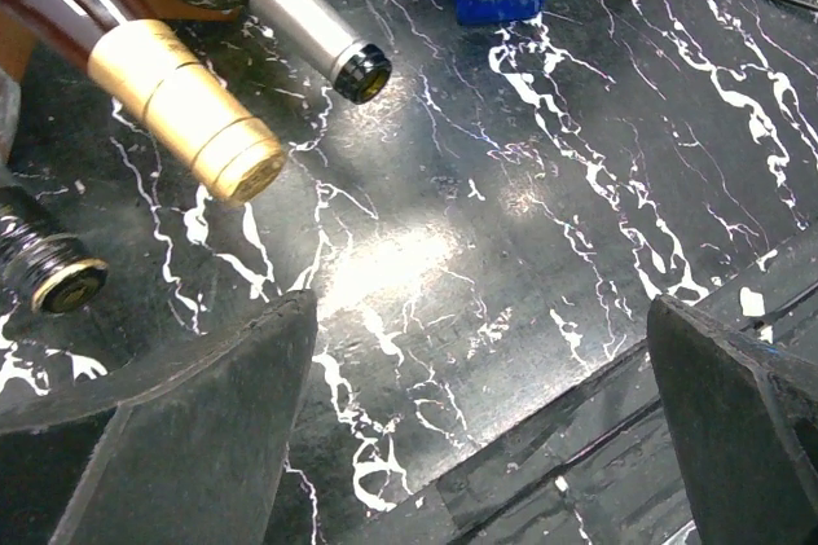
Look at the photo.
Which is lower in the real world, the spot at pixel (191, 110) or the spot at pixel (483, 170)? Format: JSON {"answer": "spot at pixel (483, 170)"}
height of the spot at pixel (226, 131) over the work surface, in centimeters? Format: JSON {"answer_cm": 14.2}
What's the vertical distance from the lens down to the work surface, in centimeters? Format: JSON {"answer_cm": 32.2}
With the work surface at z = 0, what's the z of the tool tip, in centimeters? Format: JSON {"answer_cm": 17.7}
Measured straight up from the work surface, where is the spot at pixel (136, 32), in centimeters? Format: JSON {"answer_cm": 14.6}
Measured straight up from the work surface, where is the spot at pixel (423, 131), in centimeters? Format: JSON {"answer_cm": 0.0}
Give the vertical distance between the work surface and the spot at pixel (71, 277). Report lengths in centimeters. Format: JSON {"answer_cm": 8.6}
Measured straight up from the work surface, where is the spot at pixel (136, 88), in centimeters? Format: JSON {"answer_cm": 14.3}
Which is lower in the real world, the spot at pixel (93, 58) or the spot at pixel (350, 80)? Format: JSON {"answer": "spot at pixel (350, 80)"}
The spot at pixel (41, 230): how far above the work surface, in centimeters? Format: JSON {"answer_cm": 8.5}
